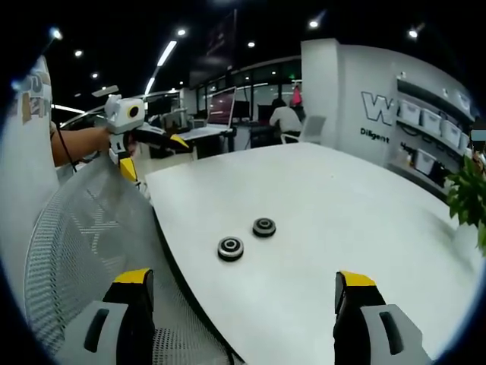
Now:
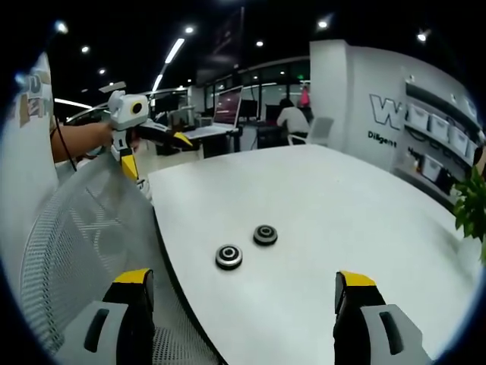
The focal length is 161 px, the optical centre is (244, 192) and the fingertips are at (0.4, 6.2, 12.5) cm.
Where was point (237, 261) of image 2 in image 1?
[238, 252]
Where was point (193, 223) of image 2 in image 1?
[193, 220]
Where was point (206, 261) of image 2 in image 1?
[209, 253]
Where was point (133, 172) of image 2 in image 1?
[131, 174]
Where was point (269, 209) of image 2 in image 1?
[265, 204]
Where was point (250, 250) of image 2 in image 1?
[250, 242]
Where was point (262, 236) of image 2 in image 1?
[261, 228]
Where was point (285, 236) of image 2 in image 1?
[283, 229]
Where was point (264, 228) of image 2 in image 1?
[263, 221]
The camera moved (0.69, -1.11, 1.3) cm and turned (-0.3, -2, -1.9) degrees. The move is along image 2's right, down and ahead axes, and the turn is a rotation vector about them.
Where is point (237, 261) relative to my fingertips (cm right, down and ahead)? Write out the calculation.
Same point in image 1: (238, 252)
Lens distortion: too large to triangulate
Depth by eye ≈ 22.6 cm
Right of the camera ≈ -1.1 cm
Down from the camera ≈ 10.2 cm
From the fingertips = (right, down, depth) − fingertips = (-1.1, 10.2, 22.6) − (0.4, 6.2, 12.5) = (-1.5, 4.0, 10.1) cm
Would the fingertips close on that exact spot? no
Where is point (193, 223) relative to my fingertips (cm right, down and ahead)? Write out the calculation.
Same point in image 1: (193, 220)
Lens distortion: small
Corrected for the turn = (193, 220) rotated by (0.3, 2, 1.9) degrees = (198, 217)
Disparity in y = 217 − 223 = -6 px, too small to triangulate
Depth by eye ≈ 32.1 cm
Right of the camera ≈ -10.9 cm
Down from the camera ≈ 6.5 cm
From the fingertips = (right, down, depth) − fingertips = (-10.9, 6.5, 32.1) − (0.4, 6.2, 12.5) = (-11.3, 0.3, 19.6) cm
Would the fingertips close on that exact spot? no
